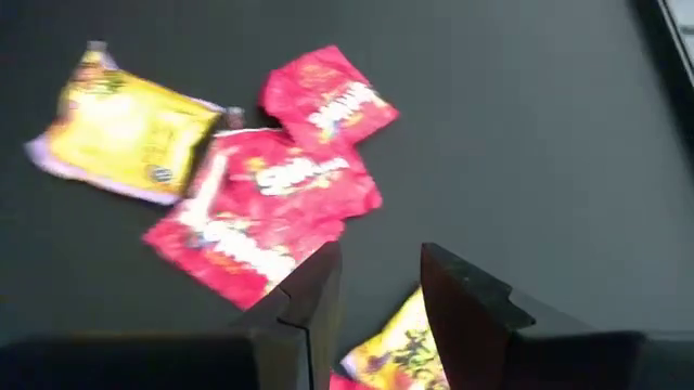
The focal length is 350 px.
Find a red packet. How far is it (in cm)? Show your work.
Pixel: (326, 104)
Edges: (288, 64), (359, 140)
Span in the image = √((359 - 288)² + (140 - 64)²) = 104 px
Physical span ≈ 7.1 cm
Distance from the camera = focal length × physical span / span in the image = 350 × 7.1 / 104 = 23.9 cm
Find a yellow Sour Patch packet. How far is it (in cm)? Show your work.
Pixel: (128, 128)
Edges: (95, 184), (151, 83)
Span in the image = √((151 - 95)² + (184 - 83)²) = 115 px
Physical span ≈ 6.3 cm
Distance from the camera = focal length × physical span / span in the image = 350 × 6.3 / 115 = 19.2 cm
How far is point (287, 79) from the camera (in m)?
0.230
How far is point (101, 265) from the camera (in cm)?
17.3
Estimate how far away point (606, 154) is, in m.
0.309
